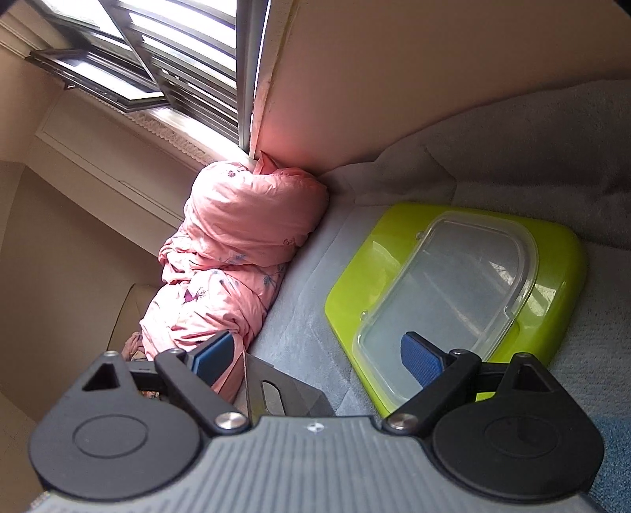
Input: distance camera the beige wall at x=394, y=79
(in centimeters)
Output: Depth: 28.2 centimeters.
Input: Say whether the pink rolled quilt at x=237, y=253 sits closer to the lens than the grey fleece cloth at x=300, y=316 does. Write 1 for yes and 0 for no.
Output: 0
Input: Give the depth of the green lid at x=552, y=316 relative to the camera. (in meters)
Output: The depth is 0.151 meters.
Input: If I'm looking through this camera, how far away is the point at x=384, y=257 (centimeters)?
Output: Around 40.6 centimeters.
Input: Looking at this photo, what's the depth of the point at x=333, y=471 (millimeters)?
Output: Looks like 44 millimeters.
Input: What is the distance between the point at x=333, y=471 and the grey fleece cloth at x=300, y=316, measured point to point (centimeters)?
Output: It's about 61.2 centimeters.
